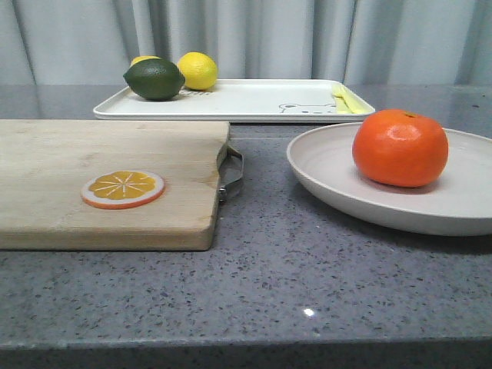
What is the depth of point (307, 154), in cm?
35.5
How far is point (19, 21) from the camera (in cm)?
72.0
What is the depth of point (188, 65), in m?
0.65
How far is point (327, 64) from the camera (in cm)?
75.5
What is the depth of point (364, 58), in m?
0.75
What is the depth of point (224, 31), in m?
0.72
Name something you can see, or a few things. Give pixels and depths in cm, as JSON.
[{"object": "orange mandarin", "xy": [394, 147], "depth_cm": 28.0}, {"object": "green lime", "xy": [153, 79], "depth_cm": 57.3}, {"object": "grey curtain", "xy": [43, 42], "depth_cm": 73.8}]
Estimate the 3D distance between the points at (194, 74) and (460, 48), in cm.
52.8
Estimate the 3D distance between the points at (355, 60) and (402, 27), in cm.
14.2
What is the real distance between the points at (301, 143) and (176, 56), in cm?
49.0
